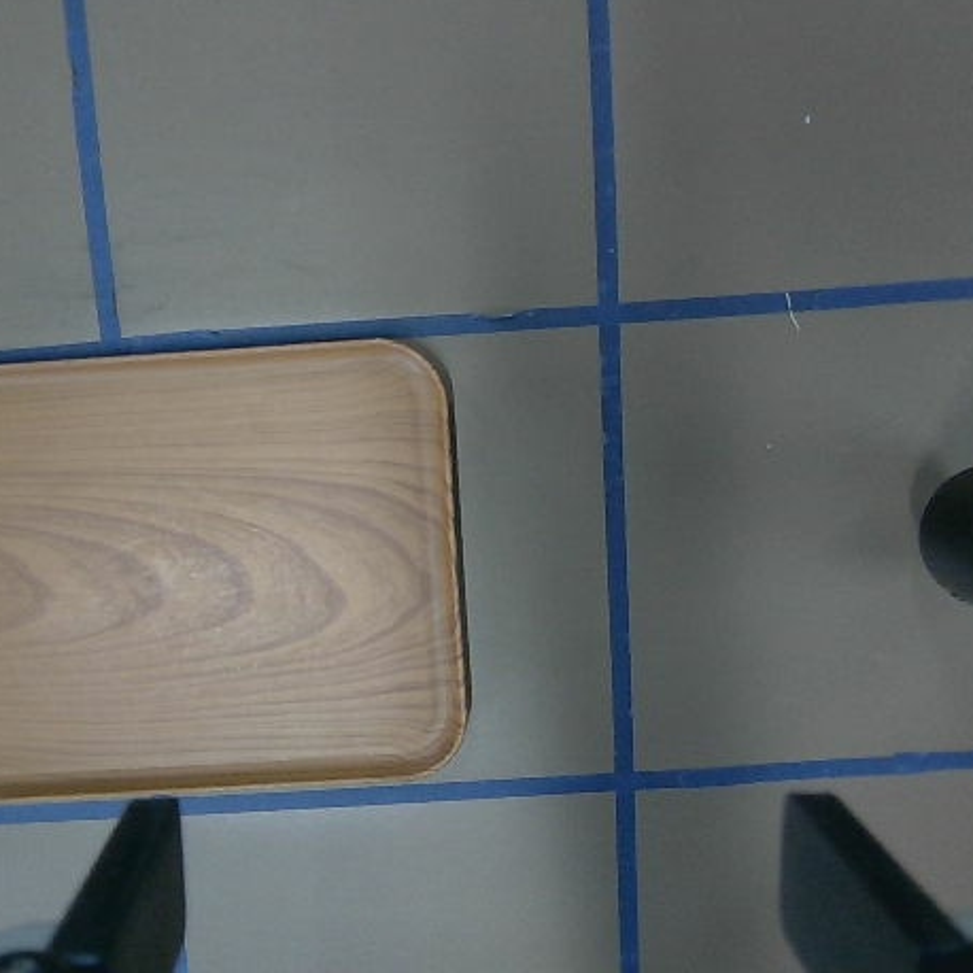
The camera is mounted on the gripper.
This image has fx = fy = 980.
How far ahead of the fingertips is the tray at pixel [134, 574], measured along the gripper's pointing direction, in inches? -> Still 13.3 in.
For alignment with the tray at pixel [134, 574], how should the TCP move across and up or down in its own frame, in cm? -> Move 14.7 cm left and 3.3 cm down.
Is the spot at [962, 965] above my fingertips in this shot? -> No.
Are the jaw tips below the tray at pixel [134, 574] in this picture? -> Yes.
